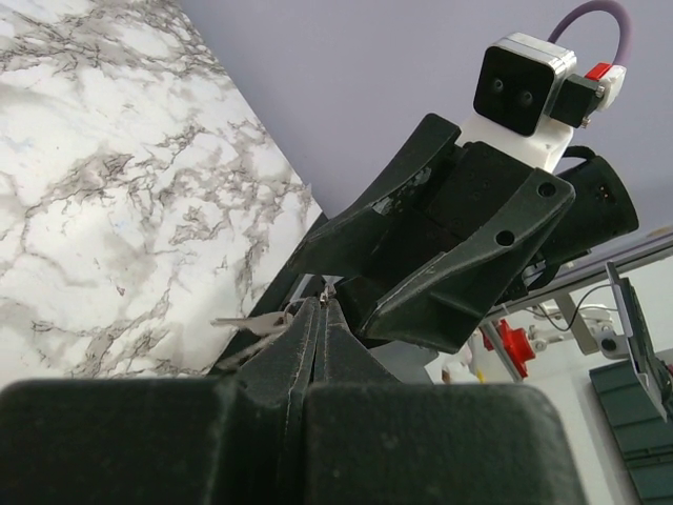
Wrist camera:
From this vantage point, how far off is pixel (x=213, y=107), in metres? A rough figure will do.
Pixel (x=213, y=107) appears at a camera distance of 0.58 m.
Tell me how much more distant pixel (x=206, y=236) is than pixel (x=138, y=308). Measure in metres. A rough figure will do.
The difference in camera distance, pixel (x=206, y=236) minus pixel (x=138, y=308), is 0.11 m.
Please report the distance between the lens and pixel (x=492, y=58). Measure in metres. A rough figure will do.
Looking through the camera, pixel (x=492, y=58) is about 0.22 m away.
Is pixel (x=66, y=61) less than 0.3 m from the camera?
No
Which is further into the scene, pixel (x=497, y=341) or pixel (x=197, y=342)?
Checking pixel (x=497, y=341) against pixel (x=197, y=342), the farther from the camera turns out to be pixel (x=497, y=341).
